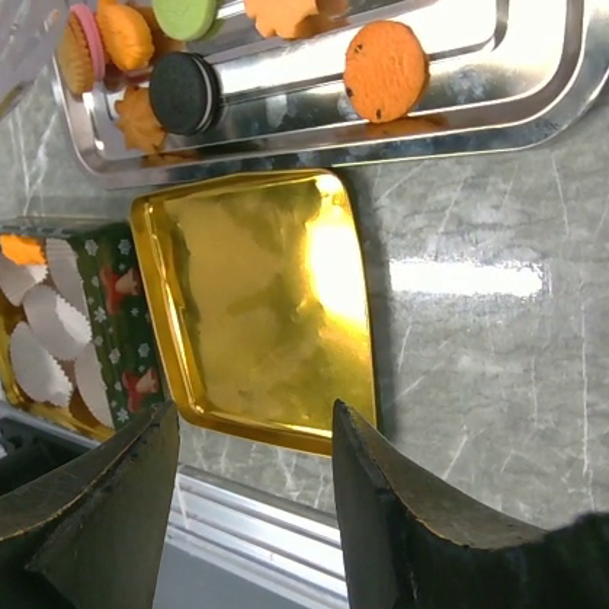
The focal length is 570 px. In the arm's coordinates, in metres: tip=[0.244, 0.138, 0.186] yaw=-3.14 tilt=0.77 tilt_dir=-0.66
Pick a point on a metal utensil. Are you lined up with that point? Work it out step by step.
Metal utensil: pixel (15, 39)
Where the gripper would land if lowered straight down: (488, 261)
Gap right in the image ≈ -0.243 m
Gap up in the image ≈ 0.101 m
Image right, in the arm's axes = (cos(yaw), sin(yaw)) = (cos(-3.14), sin(-3.14)) = (-1.000, -0.002)
Image up, in the arm's axes = (-sin(yaw), cos(yaw)) = (0.002, -1.000)
Move = gap right × image right + gap up × image up = -0.243 × (-1.000, -0.002) + 0.101 × (0.002, -1.000) = (0.243, -0.101) m
Target = tip + move = (0.244, 0.138) + (0.243, -0.101) = (0.487, 0.037) m
Distance to move = √(0.243² + (-0.101)²) = 0.263 m
Lined up (within 0.02 m)? 0.263 ≥ 0.02, so no
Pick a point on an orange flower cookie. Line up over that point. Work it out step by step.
Orange flower cookie: pixel (385, 76)
Where the gripper would land if lowered straight down: (488, 261)
Gap right in the image ≈ -0.056 m
Gap up in the image ≈ 0.081 m
Image right, in the arm's axes = (cos(yaw), sin(yaw)) = (cos(-3.14), sin(-3.14)) = (-1.000, -0.002)
Image up, in the arm's axes = (-sin(yaw), cos(yaw)) = (0.002, -1.000)
Move = gap right × image right + gap up × image up = -0.056 × (-1.000, -0.002) + 0.081 × (0.002, -1.000) = (0.056, -0.081) m
Target = tip + move = (0.244, 0.138) + (0.056, -0.081) = (0.300, 0.057) m
Distance to move = √(0.056² + (-0.081)²) = 0.098 m
Lined up before moving (within 0.02 m)? 0.098 ≥ 0.02, so no
